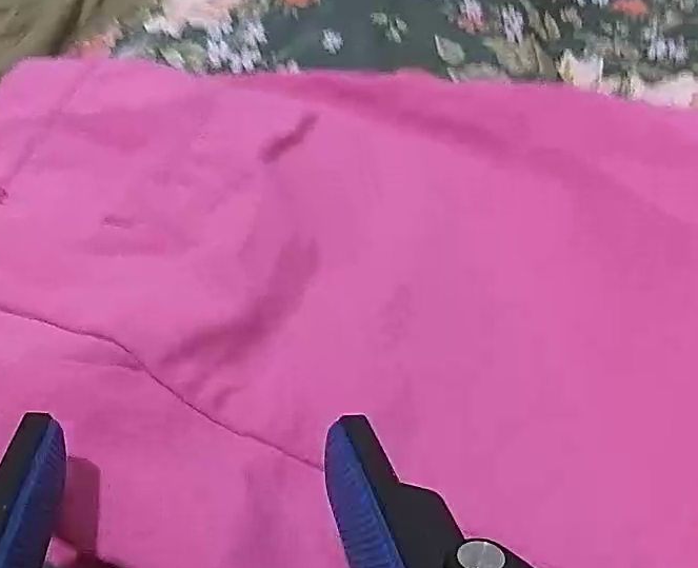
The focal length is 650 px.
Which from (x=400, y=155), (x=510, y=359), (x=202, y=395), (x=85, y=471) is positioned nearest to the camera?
(x=85, y=471)

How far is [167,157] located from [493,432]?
14.7 cm

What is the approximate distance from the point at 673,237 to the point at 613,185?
1.22 inches

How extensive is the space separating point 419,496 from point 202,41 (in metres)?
0.281

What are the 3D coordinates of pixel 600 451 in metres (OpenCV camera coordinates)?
(0.070, 0.044, 0.164)

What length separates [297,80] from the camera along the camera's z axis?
10.67 inches

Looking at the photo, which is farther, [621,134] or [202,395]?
[621,134]

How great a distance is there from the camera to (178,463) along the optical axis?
0.139m

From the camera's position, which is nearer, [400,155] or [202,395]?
[202,395]

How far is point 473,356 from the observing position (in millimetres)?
183

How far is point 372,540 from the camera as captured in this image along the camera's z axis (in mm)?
93

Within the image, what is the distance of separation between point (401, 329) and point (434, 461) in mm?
42

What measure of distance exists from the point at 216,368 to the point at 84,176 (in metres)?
0.103

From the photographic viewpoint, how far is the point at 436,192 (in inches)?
9.04

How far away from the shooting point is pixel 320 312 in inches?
7.36

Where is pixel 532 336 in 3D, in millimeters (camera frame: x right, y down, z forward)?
(55, 15, 189)

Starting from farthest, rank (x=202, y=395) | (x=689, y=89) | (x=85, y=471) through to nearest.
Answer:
(x=689, y=89) → (x=202, y=395) → (x=85, y=471)

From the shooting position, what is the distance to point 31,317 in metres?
0.169

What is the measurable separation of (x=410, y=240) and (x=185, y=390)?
0.091 metres

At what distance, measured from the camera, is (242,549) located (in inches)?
4.95

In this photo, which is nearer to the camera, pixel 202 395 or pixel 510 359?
pixel 202 395

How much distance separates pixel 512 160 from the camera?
241 mm

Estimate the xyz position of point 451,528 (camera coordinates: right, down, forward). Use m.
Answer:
(0.016, 0.035, 0.090)
